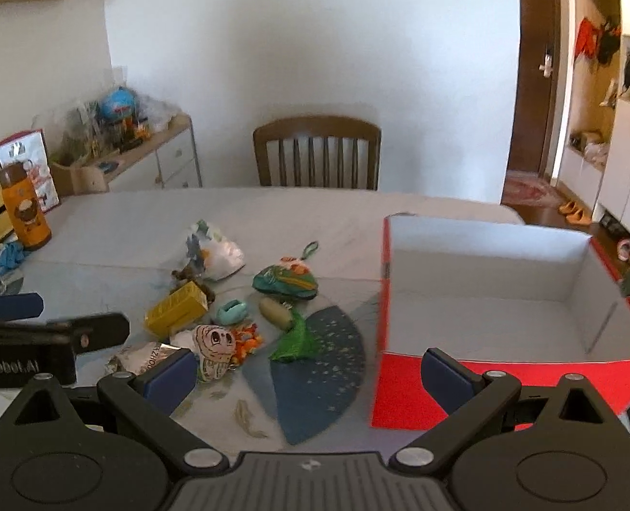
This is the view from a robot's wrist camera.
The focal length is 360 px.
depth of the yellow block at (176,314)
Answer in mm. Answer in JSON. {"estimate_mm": 394}
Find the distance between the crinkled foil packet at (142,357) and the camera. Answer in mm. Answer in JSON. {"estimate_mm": 324}
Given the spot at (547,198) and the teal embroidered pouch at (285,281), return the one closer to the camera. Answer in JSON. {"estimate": "teal embroidered pouch at (285,281)"}
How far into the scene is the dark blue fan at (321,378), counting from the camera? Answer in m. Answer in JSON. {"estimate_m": 0.356}
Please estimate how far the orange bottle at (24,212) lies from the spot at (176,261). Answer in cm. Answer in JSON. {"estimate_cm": 39.7}
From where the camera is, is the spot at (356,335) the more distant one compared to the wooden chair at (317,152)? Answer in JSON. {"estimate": false}
